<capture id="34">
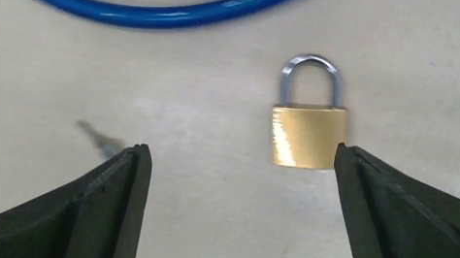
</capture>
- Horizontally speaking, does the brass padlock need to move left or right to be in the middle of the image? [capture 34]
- left
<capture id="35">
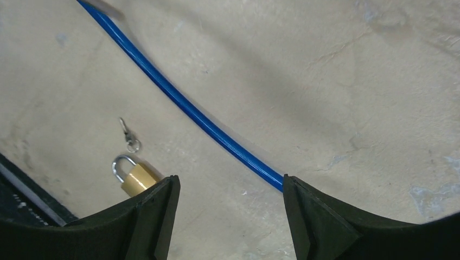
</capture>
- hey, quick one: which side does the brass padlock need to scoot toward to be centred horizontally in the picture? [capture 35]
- right
